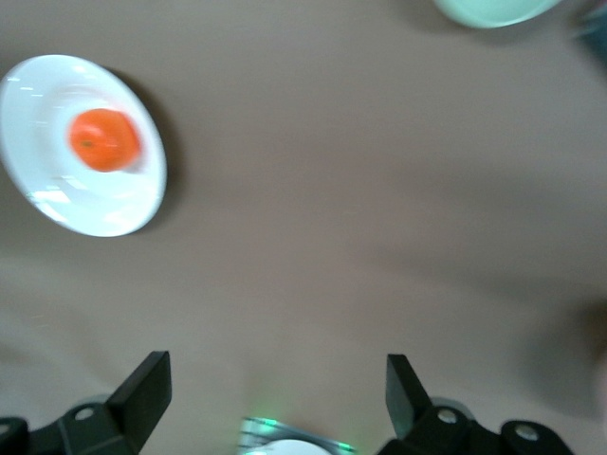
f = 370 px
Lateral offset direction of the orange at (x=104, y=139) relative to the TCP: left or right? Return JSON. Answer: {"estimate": "left"}
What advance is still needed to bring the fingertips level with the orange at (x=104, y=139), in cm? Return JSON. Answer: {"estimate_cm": 26.7}
